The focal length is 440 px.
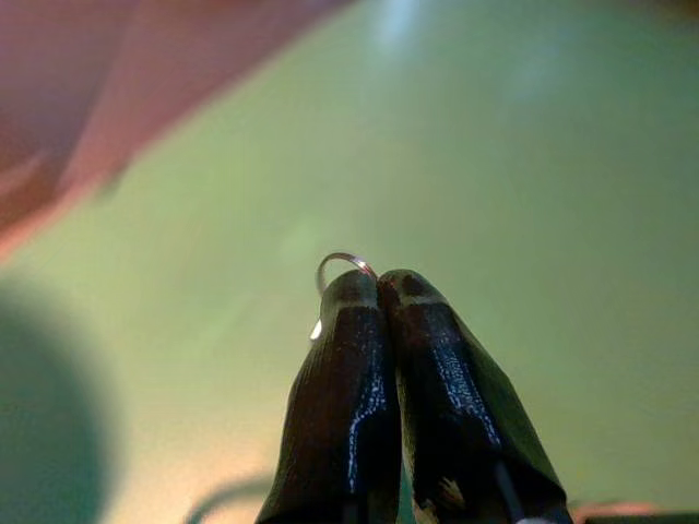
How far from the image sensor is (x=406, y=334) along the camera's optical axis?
0.236ft

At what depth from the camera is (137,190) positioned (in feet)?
0.686

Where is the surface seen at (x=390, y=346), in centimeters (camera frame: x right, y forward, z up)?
(0.7, 7.2, -1.4)

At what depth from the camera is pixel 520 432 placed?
0.062 metres

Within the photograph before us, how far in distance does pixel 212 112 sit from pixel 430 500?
9.01 inches

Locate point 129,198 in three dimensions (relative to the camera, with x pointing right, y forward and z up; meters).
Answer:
(-0.105, 0.207, 0.030)

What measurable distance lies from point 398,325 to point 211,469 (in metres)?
0.107

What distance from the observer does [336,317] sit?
0.247ft

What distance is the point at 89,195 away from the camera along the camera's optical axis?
0.205 meters

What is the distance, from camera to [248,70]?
0.856 feet

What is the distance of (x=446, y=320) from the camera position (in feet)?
0.237

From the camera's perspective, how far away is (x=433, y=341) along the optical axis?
0.224ft

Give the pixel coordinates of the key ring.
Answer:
(340,262)
